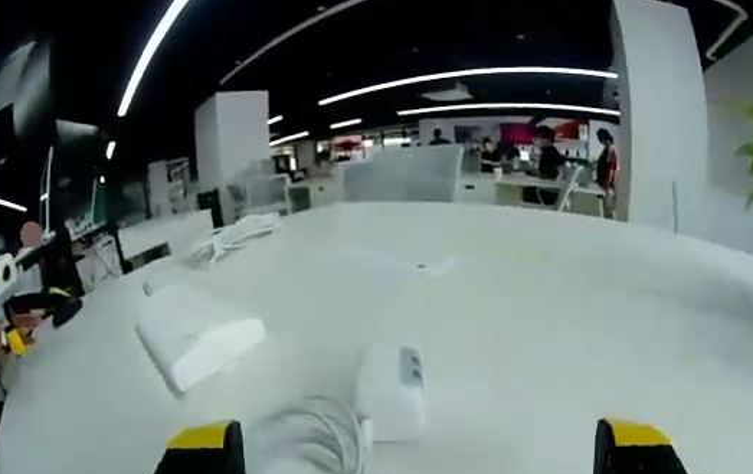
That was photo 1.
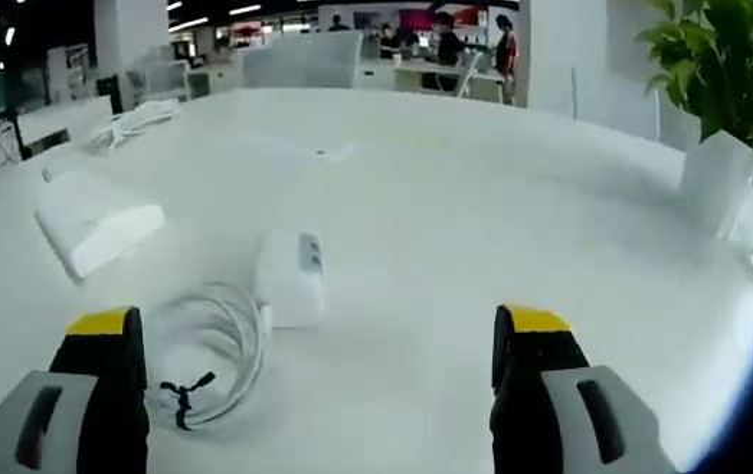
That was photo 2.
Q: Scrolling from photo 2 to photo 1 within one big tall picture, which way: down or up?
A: up
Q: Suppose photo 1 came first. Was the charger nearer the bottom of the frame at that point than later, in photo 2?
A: yes
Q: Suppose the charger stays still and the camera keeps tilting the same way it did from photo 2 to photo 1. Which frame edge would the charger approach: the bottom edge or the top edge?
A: the bottom edge
